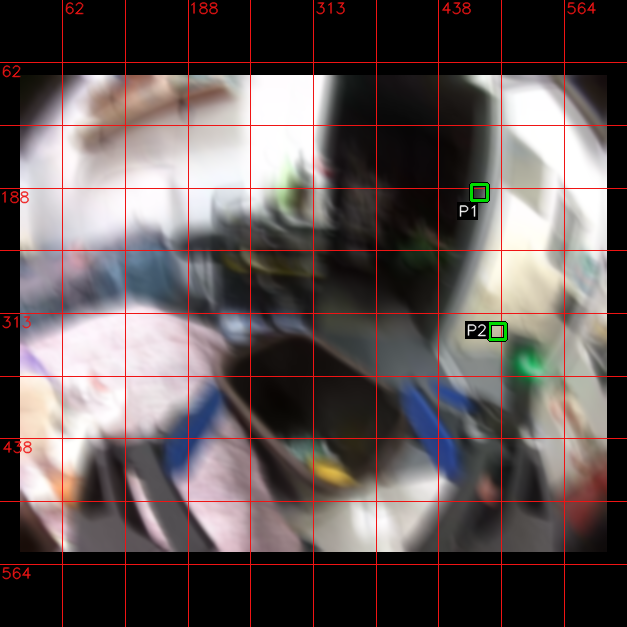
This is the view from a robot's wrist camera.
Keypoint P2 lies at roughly 53.8 in from the camera.
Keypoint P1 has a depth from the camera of 35.4 in.
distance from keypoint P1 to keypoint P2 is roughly 42.7 in
